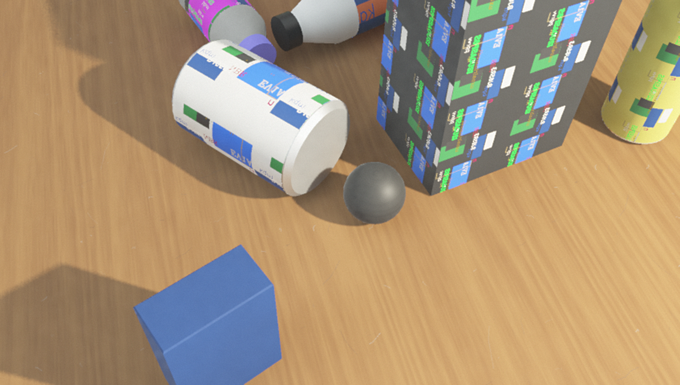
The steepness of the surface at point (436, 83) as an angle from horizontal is 90 deg.
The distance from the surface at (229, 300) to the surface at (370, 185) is 14.4 cm.
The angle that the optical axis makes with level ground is 52 deg.
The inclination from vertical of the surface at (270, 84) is 89 deg.
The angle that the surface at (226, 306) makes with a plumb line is 89 deg.
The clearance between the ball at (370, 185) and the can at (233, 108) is 2.2 cm.
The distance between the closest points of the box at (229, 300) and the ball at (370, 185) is 9.5 cm.
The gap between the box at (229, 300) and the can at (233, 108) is 8.5 cm.
